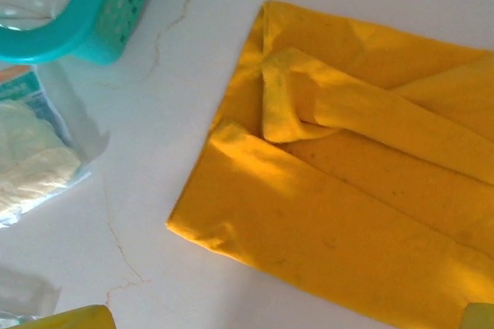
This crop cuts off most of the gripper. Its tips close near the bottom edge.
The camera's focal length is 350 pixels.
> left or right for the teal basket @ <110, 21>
Left.
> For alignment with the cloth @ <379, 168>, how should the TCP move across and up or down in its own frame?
7.1cm right; 2.2cm down.
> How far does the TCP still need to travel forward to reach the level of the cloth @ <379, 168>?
17.2cm.
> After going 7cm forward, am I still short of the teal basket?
Yes.
